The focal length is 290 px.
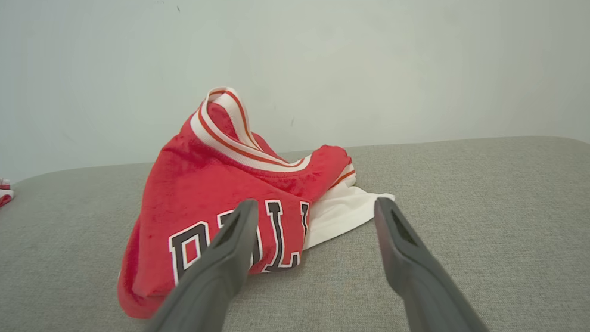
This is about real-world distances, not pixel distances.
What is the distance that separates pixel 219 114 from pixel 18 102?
813 millimetres

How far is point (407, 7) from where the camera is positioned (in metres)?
0.54

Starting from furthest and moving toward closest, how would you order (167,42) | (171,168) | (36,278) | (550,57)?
1. (167,42)
2. (550,57)
3. (36,278)
4. (171,168)

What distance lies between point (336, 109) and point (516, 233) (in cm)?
45.8

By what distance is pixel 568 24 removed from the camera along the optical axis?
487mm

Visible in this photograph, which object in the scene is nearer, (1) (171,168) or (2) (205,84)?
(1) (171,168)

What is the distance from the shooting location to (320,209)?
281 millimetres

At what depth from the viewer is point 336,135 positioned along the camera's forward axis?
65.7cm

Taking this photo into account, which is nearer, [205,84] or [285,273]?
[285,273]

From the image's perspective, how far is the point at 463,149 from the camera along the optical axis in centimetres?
40.3

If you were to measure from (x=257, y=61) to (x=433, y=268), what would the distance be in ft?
2.03

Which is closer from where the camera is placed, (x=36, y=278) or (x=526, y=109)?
(x=36, y=278)

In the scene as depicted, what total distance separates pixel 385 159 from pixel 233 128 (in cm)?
23.0

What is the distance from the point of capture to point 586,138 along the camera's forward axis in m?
0.55

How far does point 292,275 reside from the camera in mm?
233

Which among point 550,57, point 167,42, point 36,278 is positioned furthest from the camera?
point 167,42

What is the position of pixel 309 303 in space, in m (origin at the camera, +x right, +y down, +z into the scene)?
(0.011, 0.103, 0.208)

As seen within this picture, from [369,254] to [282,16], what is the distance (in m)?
0.51

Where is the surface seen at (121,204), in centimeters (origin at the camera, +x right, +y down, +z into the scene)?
(-22.2, 5.1, 39.3)

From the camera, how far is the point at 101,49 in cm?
68.3

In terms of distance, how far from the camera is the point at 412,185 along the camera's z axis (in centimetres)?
32.1

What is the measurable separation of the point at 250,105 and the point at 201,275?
2.019ft

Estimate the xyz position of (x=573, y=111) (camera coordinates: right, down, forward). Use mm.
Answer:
(569, -116, 535)
